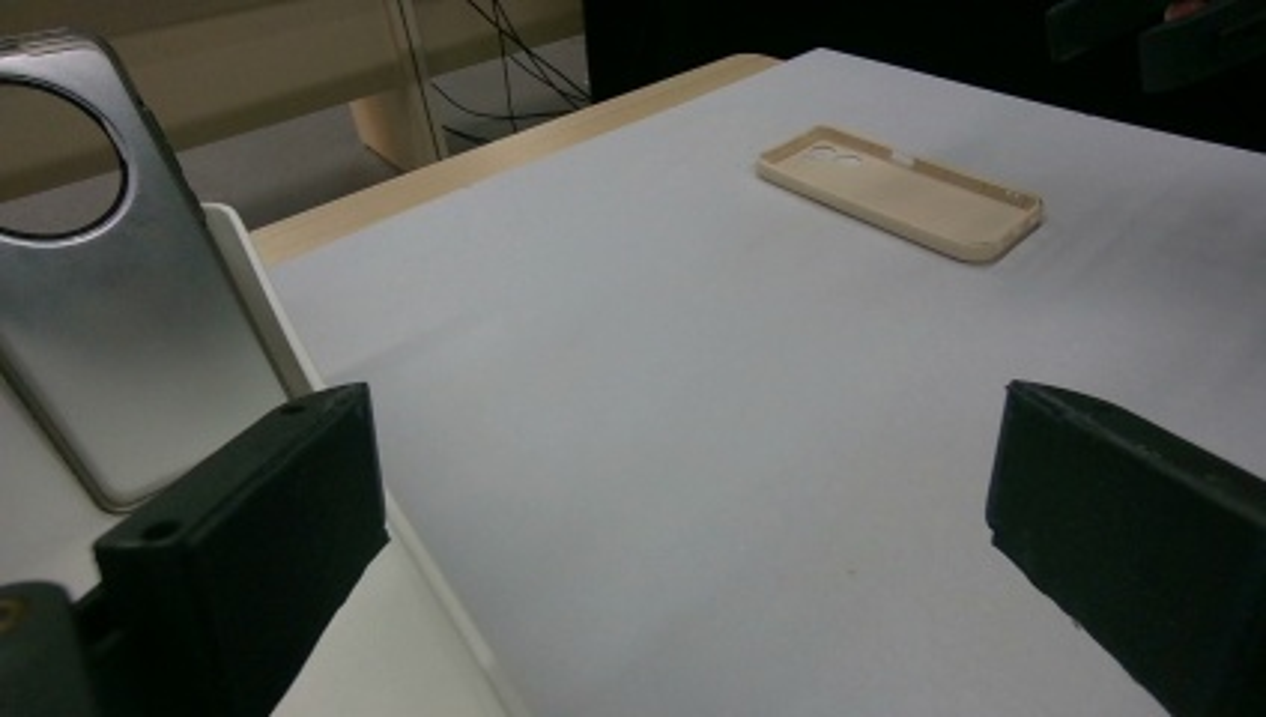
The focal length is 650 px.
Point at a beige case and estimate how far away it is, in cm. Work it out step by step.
Position in the image: (903, 186)
Opposite edges: (767, 151), (1025, 237)
Size in pixels = √((1025 - 767)² + (237 - 151)²) = 272 px
Physical size ≈ 17.4 cm
Depth = focal length × physical size / size in pixels = 650 × 17.4 / 272 = 41.6 cm
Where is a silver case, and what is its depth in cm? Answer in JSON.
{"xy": [105, 300], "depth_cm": 23.9}
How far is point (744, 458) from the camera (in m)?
0.267
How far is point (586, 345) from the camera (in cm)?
32.5
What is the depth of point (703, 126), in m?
0.516
